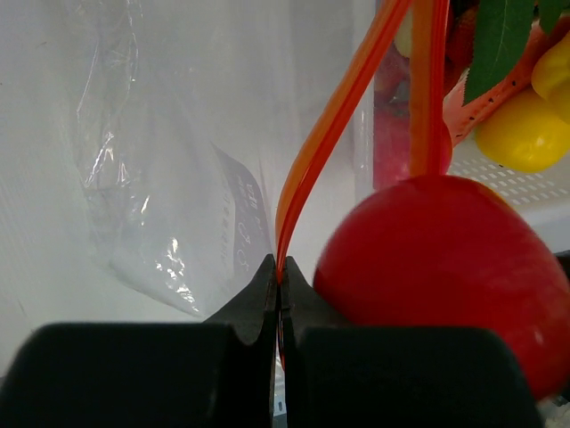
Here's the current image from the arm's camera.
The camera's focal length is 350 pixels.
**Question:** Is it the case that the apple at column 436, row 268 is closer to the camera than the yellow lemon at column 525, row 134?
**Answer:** Yes.

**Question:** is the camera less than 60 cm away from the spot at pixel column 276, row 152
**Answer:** Yes.

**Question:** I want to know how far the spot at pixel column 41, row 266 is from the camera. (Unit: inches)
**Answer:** 12.5 in.

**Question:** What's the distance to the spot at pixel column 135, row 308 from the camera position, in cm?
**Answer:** 35.9 cm.

